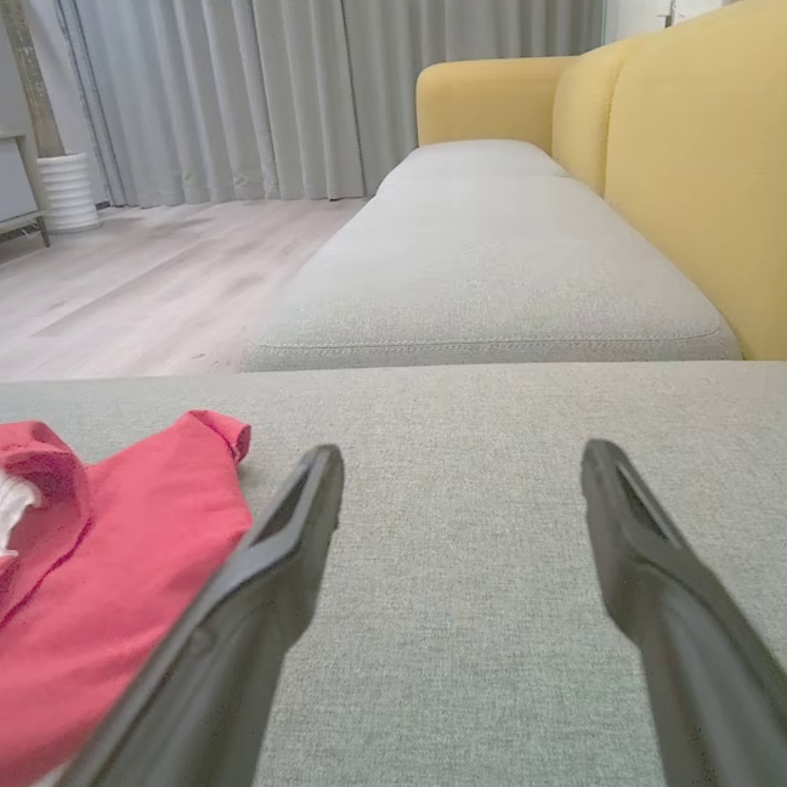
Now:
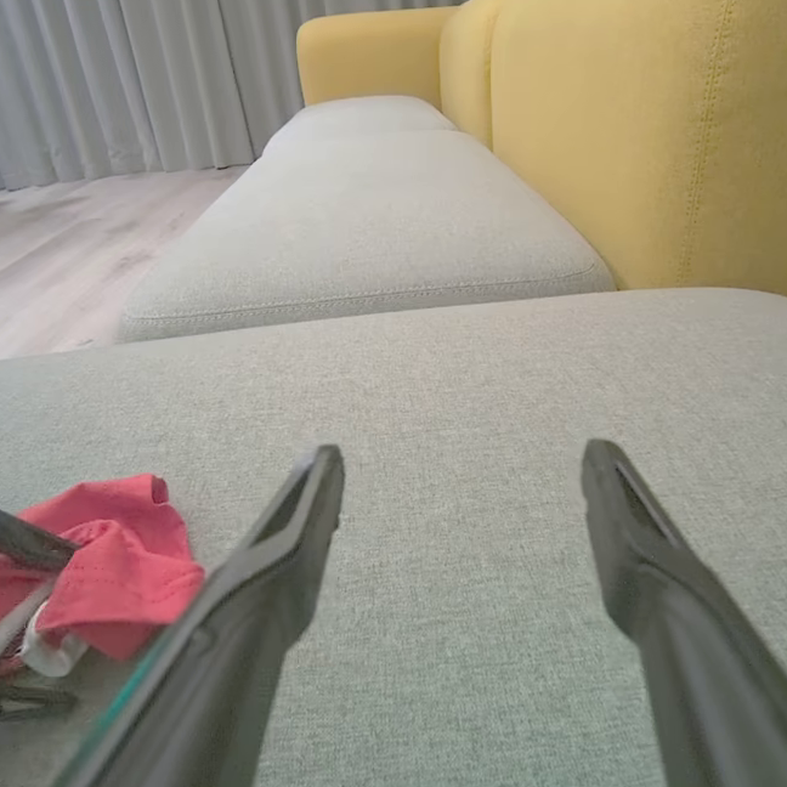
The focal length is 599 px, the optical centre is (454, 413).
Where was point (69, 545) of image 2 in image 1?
hidden
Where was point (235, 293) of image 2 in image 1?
[353, 329]
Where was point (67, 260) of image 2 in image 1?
[187, 276]
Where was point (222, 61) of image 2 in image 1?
[345, 100]
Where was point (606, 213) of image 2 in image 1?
[733, 274]
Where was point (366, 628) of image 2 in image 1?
[506, 729]
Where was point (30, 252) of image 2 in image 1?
[156, 266]
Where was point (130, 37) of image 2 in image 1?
[264, 74]
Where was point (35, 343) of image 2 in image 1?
[152, 352]
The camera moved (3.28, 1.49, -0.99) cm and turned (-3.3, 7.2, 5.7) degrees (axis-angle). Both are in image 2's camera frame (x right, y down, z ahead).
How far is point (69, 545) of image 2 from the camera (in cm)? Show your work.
In image 1: hidden, so can't triangulate
Estimated depth ≈ 21.1 cm
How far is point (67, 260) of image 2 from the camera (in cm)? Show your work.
In image 1: (187, 276)
Lens distortion: small
Without the rotation = (187, 276) rotated by (3.3, -7.2, -5.7) degrees = (71, 262)
Disparity in x = 71 - 67 = 4 px, too small to triangulate
Estimated depth ≈ 199.5 cm
